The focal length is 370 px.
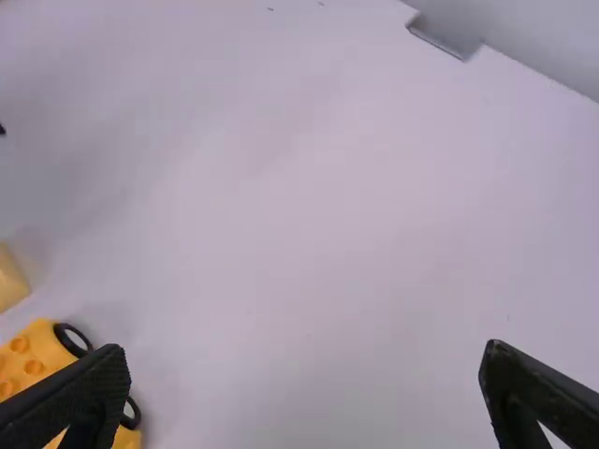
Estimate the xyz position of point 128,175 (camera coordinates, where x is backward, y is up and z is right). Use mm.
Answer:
(-270, 40, -127)

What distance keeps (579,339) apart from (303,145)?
222 mm

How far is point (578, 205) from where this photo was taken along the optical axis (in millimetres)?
260

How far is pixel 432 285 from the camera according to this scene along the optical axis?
0.236 metres

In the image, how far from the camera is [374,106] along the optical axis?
0.297m

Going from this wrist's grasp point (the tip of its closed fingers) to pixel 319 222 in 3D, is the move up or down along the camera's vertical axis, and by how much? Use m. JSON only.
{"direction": "up", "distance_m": 0.039}

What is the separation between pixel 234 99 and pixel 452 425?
0.898 ft

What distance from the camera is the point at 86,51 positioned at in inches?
12.64

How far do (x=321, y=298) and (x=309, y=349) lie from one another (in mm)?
32

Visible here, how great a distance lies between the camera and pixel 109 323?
0.746 ft

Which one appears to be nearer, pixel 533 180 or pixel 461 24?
pixel 533 180

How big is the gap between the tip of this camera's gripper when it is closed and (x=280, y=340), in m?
0.133

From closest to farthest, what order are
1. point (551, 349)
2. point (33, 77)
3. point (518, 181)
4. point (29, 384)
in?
point (29, 384) < point (551, 349) < point (518, 181) < point (33, 77)

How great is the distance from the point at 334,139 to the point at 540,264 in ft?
0.549

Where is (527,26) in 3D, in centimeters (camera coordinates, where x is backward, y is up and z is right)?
(-31.5, 17.6, 19.7)

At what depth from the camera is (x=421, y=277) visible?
0.239 meters

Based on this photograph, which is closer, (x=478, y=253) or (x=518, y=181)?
(x=478, y=253)

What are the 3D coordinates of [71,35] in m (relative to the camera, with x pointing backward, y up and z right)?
(-0.329, 0.176, -0.208)

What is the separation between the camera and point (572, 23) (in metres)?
0.294

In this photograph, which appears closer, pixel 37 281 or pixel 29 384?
pixel 29 384

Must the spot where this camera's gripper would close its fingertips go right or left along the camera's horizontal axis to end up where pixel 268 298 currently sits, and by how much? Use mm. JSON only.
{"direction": "left", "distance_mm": 21}

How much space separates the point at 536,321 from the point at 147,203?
0.884ft

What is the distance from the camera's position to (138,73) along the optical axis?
311mm

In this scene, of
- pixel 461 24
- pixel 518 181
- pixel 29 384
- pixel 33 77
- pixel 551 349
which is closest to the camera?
pixel 29 384

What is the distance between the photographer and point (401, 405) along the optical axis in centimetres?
20.8

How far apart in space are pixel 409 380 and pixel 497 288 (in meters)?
0.084

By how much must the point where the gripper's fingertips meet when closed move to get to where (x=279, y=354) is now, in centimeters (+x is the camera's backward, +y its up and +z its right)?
(-12.5, -4.0, -1.3)
